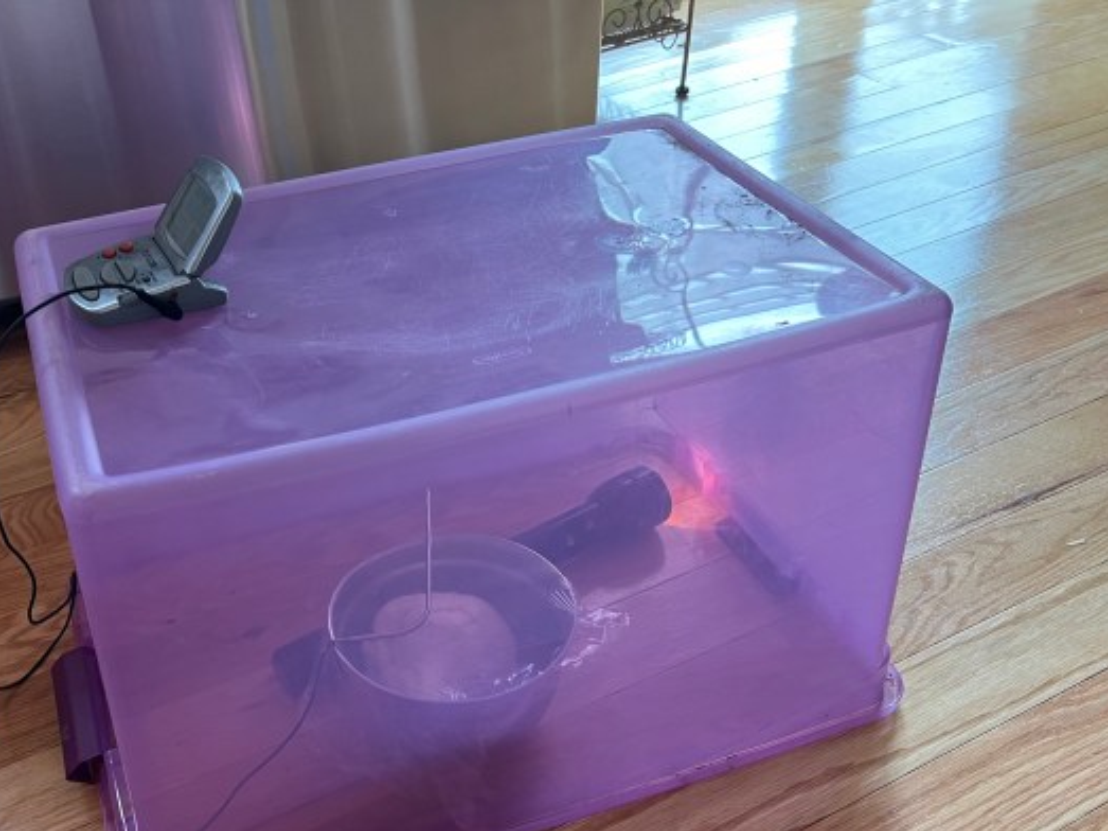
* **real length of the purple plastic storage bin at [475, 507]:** 56.8 centimetres
